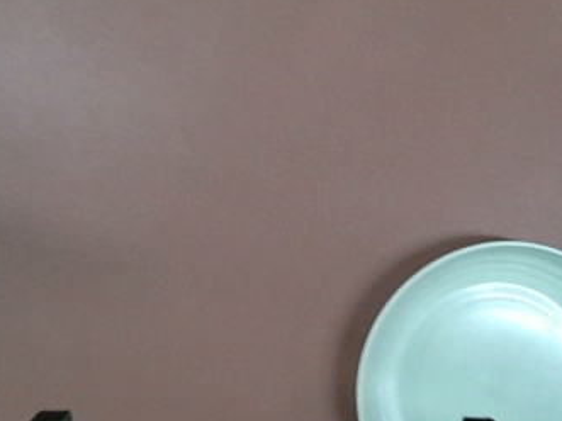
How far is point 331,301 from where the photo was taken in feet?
1.463

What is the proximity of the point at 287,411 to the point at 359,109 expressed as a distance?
210 millimetres

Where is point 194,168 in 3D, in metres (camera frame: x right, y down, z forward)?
(-0.058, -0.028, 0.446)

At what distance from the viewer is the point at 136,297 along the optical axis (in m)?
0.446

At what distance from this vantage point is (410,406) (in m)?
0.434

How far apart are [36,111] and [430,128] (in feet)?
0.872

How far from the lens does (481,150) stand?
44.5 cm

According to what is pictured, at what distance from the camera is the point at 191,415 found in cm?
44.6

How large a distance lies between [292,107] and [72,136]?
14.9cm

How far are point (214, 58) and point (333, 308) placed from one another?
0.187 meters

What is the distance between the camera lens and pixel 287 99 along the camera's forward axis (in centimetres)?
44.6

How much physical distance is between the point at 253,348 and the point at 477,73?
0.794ft

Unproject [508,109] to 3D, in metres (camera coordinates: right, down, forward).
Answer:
(0.157, -0.070, 0.445)

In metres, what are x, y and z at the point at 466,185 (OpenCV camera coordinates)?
(0.127, -0.017, 0.445)

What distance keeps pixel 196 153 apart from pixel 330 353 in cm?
16.3

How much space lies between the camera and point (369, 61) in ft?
1.462

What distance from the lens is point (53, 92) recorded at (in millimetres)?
446

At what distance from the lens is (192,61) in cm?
44.6
